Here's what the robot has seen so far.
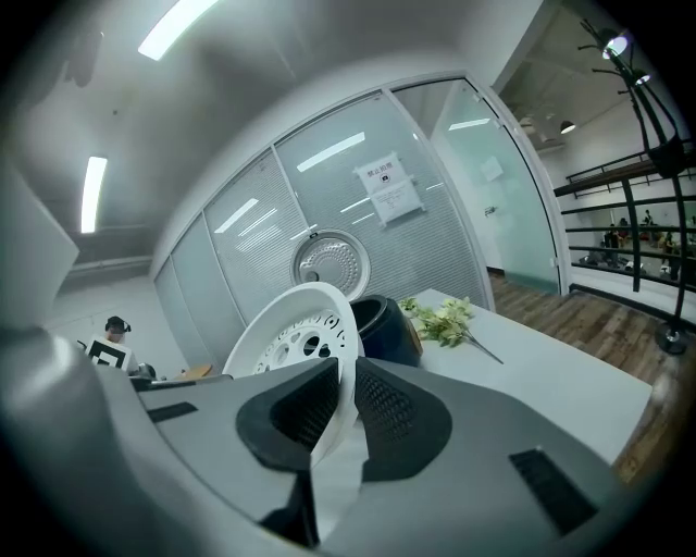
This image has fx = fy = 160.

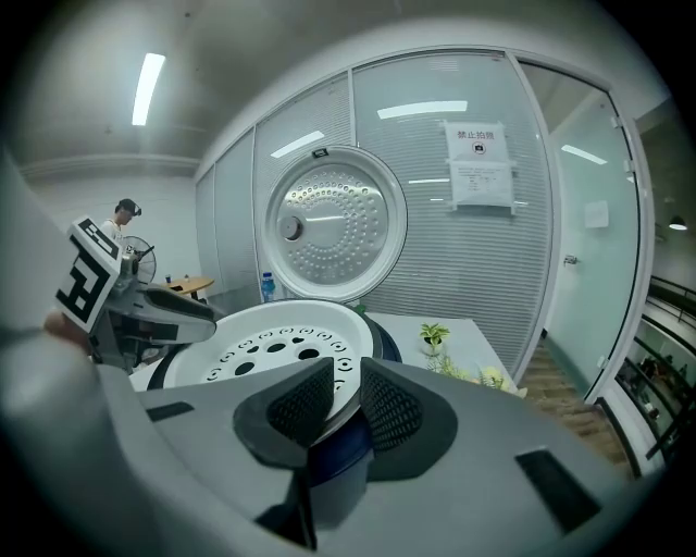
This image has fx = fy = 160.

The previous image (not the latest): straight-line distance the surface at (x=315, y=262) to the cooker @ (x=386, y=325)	0.34 meters
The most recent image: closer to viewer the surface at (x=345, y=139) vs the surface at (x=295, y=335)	the surface at (x=295, y=335)
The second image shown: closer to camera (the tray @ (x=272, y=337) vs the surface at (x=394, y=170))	the tray @ (x=272, y=337)
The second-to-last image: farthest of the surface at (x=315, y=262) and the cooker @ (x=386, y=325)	the surface at (x=315, y=262)
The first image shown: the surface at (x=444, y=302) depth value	0.56 meters
